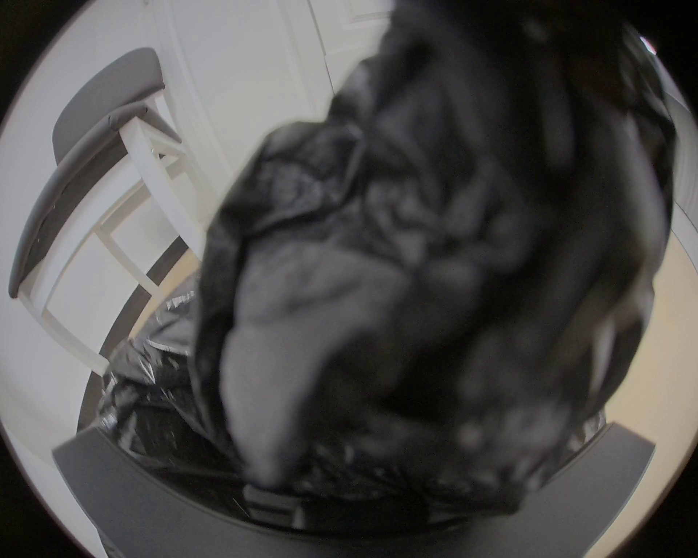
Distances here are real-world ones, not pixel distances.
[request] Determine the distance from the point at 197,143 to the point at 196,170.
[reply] 9.3 cm
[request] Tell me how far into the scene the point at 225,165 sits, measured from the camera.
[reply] 43.2 cm
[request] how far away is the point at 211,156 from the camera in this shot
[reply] 40.7 cm
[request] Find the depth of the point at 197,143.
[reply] 37.2 cm
